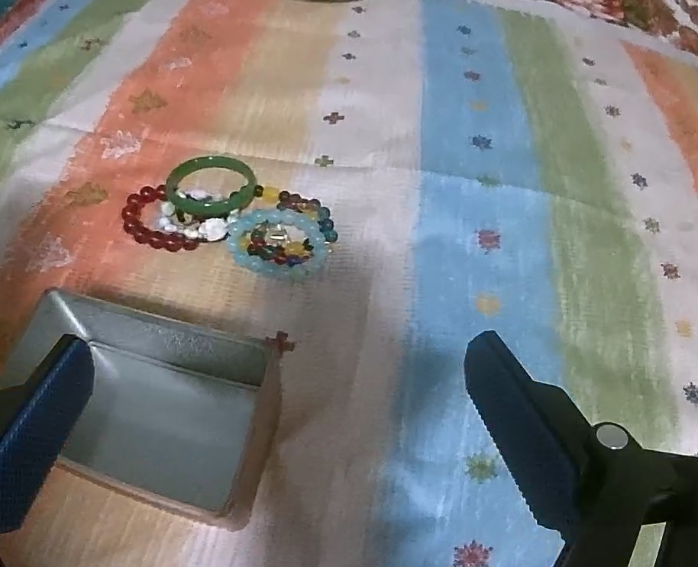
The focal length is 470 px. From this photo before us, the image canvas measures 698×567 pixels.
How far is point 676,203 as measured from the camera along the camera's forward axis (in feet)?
1.335

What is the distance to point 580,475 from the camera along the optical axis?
70mm

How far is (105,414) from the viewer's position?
0.254m

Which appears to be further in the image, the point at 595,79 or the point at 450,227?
the point at 595,79

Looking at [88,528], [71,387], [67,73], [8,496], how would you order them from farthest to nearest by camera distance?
1. [67,73]
2. [88,528]
3. [71,387]
4. [8,496]

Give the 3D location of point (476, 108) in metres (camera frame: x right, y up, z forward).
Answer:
(0.135, 0.174, 0.446)

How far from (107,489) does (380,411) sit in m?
0.169

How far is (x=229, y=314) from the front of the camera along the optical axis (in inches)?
12.15

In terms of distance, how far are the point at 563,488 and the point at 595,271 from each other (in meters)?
0.327

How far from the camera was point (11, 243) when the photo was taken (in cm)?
30.7

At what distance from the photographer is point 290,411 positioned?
274 mm

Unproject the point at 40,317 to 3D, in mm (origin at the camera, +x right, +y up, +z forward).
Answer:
(-173, -25, 226)

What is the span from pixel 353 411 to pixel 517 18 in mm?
597

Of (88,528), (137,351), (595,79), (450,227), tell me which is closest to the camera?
(88,528)

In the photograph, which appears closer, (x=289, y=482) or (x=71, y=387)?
(x=71, y=387)

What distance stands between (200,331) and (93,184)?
0.214 metres

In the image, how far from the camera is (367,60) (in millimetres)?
476

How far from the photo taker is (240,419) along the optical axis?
0.864ft

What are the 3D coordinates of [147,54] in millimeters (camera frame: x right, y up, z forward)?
(-228, 260, 457)

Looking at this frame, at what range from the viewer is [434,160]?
39.7 centimetres

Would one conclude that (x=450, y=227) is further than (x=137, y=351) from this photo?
Yes

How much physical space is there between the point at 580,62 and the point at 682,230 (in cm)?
28.3

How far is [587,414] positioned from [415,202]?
0.210 m
